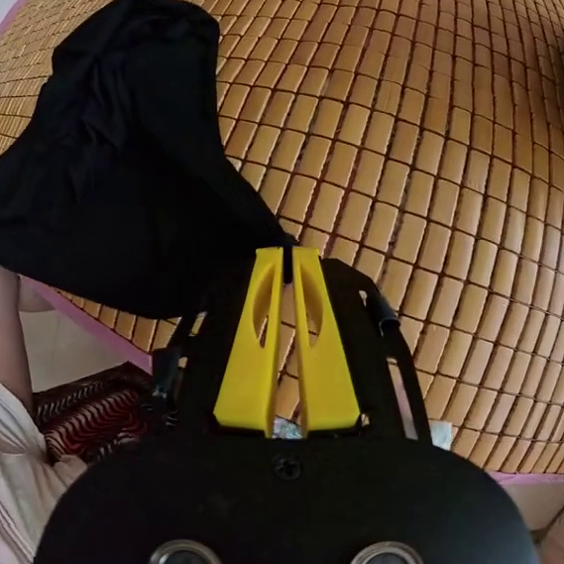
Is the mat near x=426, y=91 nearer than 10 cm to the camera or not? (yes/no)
No

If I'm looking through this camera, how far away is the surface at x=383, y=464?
4.7 cm

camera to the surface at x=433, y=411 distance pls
19.4 cm

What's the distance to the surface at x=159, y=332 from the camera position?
23.2 cm

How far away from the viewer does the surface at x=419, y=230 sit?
19.6 cm

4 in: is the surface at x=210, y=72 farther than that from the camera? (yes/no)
Yes

